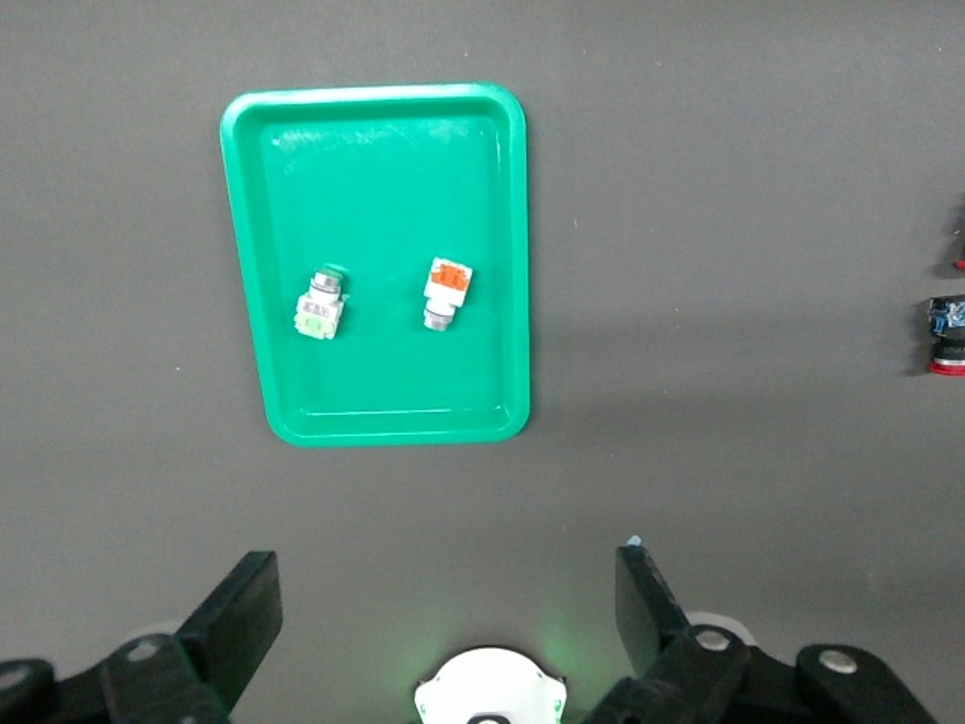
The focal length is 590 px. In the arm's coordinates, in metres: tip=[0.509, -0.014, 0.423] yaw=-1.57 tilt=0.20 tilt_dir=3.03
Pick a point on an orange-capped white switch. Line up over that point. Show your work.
Orange-capped white switch: at (447, 293)
Going straight down, the gripper lands at: (485, 307)
Offset right in the picture ≈ -0.035 m
Offset up in the picture ≈ 0.018 m
Picture right, in the arm's axes = (cos(yaw), sin(yaw)) = (cos(-1.57), sin(-1.57)) = (0.001, -1.000)
Picture up, in the arm's axes = (-sin(yaw), cos(yaw)) = (1.000, 0.001)
Move = offset right * picture right + offset up * picture up = -0.035 * (0.001, -1.000) + 0.018 * (1.000, 0.001) = (0.018, 0.035) m
Target = tip + move = (0.509, -0.014) + (0.018, 0.035) = (0.527, 0.021) m
Length of the move = sqrt(0.018^2 + 0.035^2) = 0.039 m
Lined up before the move (within 0.02 m)? 0.039 >= 0.02, so no
